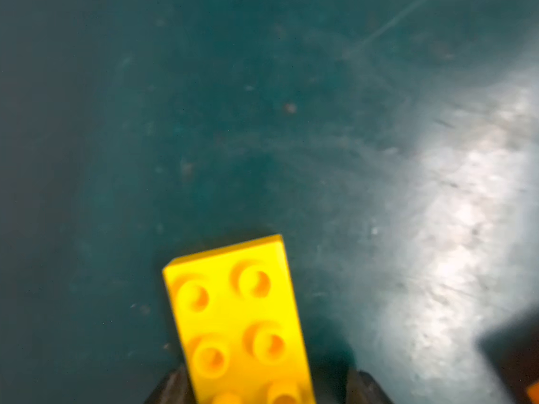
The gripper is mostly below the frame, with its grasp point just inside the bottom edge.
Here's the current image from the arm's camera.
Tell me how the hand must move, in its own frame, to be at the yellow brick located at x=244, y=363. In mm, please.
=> 7 mm to the left, 18 mm up and 5 mm back from the fingertips.
